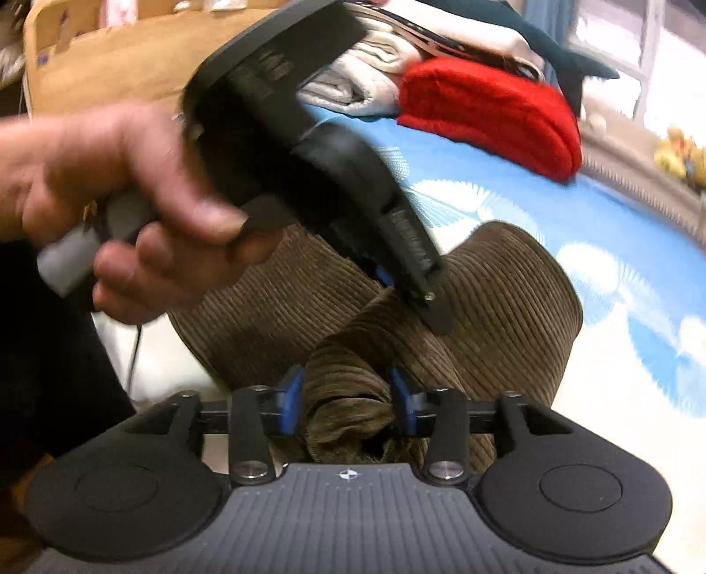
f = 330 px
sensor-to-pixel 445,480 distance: 5.5 cm
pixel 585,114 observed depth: 100.2 cm
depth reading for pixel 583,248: 55.3 cm
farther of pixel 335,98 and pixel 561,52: Pixel 335,98
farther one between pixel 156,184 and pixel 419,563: Pixel 156,184
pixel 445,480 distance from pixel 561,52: 122.9 cm
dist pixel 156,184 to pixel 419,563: 13.3 cm
